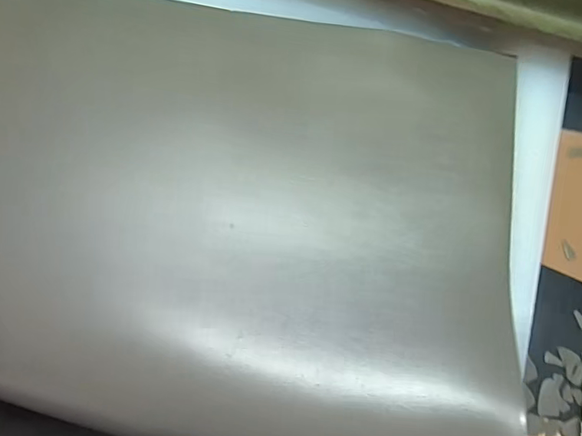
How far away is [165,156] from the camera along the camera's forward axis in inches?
19.63

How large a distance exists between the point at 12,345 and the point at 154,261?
14.9cm

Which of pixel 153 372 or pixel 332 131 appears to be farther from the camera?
pixel 332 131

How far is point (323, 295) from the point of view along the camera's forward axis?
45.2 centimetres

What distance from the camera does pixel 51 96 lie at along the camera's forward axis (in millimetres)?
504

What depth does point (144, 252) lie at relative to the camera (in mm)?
470

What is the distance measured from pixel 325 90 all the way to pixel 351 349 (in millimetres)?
275

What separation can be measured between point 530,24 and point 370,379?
39.3cm

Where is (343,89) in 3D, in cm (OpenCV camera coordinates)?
(5.9, -13.6, 51.2)

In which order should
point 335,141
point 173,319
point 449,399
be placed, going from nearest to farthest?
point 449,399 → point 173,319 → point 335,141

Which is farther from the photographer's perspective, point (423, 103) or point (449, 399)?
point (423, 103)

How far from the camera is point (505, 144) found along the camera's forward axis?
50.6 cm

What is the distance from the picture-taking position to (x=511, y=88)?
52.0 centimetres

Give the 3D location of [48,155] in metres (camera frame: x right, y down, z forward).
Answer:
(-0.236, -0.058, 0.495)

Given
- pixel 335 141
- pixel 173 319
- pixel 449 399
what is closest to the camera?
pixel 449 399

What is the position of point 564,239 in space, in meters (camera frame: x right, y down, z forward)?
(0.329, 0.025, 0.518)

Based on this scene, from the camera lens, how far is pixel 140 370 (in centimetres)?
43.6

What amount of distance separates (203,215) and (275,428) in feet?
0.722

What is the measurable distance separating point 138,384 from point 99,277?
0.366ft

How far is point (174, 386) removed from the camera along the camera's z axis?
0.428 meters

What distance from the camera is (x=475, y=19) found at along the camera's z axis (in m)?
0.492

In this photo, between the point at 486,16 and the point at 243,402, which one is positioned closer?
the point at 243,402

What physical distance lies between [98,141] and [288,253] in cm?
22.2
